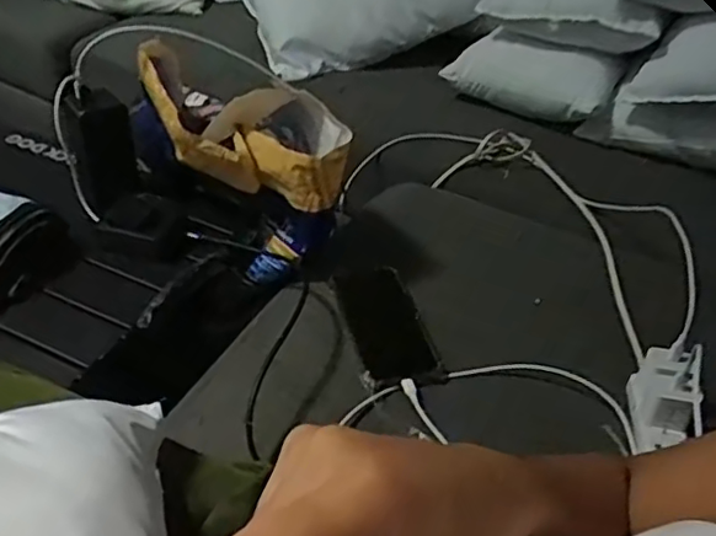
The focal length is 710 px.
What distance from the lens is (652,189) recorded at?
104.8 centimetres

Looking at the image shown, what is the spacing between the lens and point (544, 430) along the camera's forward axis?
68.7 centimetres

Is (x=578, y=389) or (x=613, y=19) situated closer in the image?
(x=578, y=389)

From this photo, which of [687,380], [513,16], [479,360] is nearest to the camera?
[687,380]

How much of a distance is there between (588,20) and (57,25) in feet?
3.397

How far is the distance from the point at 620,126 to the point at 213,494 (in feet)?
2.679

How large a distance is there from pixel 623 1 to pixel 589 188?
296 mm

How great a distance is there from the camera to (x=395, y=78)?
1161 millimetres

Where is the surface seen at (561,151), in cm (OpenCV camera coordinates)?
(31.4, -17.9, 108.7)

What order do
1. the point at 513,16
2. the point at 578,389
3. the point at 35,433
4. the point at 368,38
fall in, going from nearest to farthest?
1. the point at 35,433
2. the point at 578,389
3. the point at 513,16
4. the point at 368,38

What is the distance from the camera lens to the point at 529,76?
109.6 cm

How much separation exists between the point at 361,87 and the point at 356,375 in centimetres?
67.9

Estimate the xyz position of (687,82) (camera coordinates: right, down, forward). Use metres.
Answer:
(0.446, -0.251, 0.956)

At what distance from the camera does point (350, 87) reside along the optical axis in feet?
4.064

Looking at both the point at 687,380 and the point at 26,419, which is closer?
the point at 26,419

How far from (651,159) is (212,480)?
2.697ft

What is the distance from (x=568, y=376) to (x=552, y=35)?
0.557 meters

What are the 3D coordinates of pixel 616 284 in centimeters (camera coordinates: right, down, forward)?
(32.2, 2.1, 87.7)

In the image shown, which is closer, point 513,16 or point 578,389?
point 578,389

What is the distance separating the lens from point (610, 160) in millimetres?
1068

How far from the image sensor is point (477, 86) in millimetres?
1144

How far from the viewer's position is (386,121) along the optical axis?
4.185 ft

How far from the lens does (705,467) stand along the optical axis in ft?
1.125
